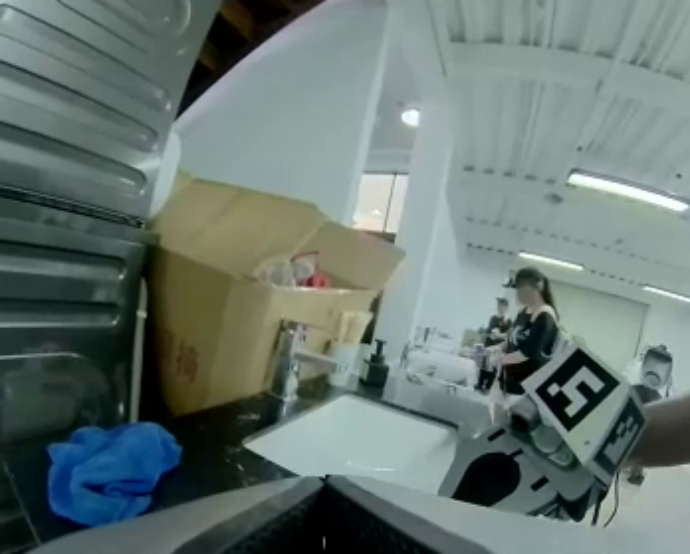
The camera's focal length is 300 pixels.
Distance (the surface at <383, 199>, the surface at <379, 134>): 89 cm
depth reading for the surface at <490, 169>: 333 cm
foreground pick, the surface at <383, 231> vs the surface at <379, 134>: the surface at <379, 134>
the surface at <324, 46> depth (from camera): 147 cm
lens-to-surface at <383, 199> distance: 398 cm
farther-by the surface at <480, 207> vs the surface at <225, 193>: 338 cm
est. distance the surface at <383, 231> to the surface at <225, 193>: 327 cm
